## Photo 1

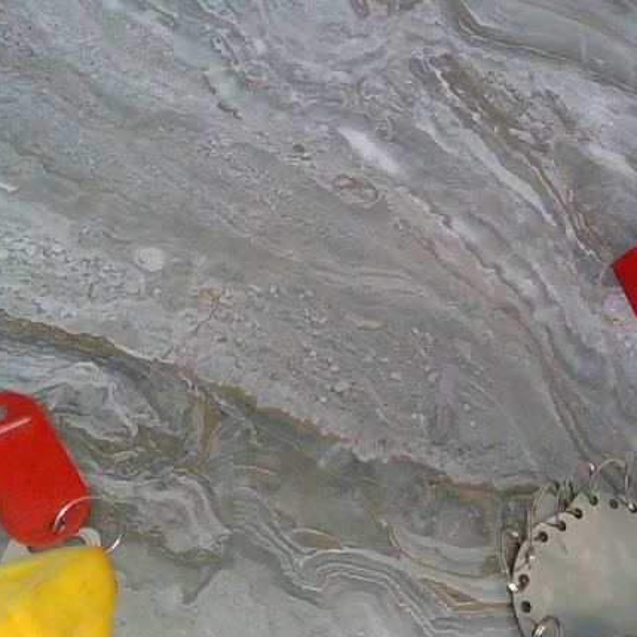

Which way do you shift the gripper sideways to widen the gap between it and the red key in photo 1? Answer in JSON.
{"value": "right"}
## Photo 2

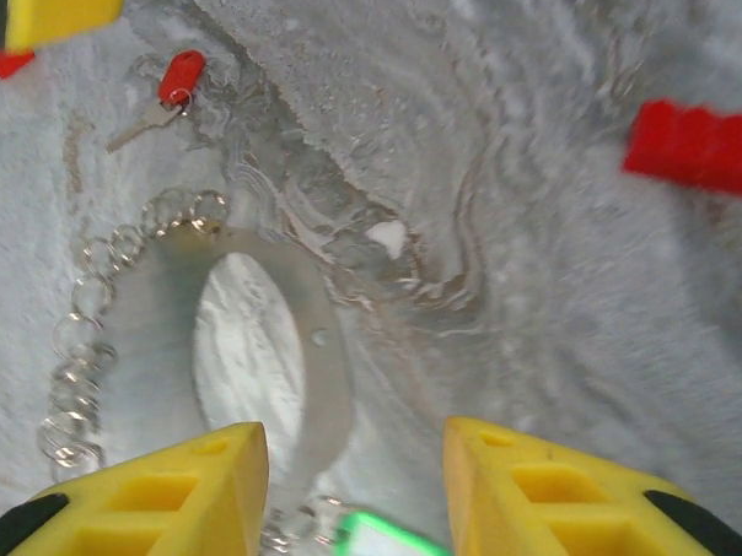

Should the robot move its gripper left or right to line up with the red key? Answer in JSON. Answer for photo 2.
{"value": "left"}
